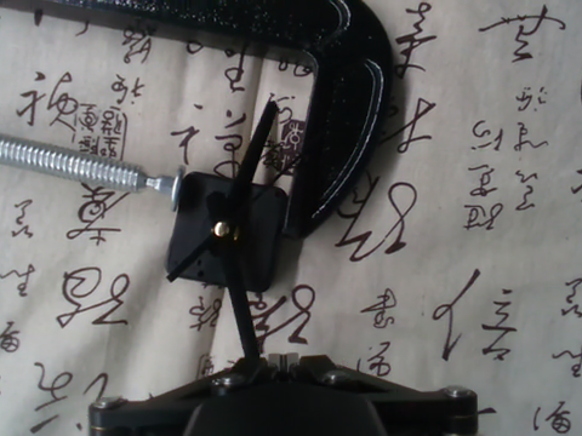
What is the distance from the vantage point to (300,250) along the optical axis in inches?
11.36

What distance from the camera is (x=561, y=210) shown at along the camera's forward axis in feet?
0.94

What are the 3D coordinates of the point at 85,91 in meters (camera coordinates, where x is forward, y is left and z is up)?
(0.294, 0.110, 0.068)

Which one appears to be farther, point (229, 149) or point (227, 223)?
point (229, 149)

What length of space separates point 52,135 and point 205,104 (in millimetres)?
83

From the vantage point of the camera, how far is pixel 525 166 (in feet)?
0.94

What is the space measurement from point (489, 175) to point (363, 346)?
0.366 ft

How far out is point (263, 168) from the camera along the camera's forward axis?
29.1 centimetres

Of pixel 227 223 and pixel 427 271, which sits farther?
pixel 427 271

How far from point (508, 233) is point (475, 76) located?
0.09 metres

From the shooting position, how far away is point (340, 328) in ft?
0.93

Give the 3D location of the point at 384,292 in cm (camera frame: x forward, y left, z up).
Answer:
(28.5, -4.9, -3.9)

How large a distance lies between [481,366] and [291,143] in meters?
0.15

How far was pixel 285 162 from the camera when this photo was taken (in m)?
0.29

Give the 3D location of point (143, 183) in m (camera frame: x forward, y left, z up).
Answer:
(0.269, 0.072, 0.017)

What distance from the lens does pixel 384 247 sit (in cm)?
28.7

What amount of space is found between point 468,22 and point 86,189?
22.3cm

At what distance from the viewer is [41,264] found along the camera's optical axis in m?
0.29

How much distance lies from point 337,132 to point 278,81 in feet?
0.15

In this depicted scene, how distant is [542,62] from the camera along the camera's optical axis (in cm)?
29.4
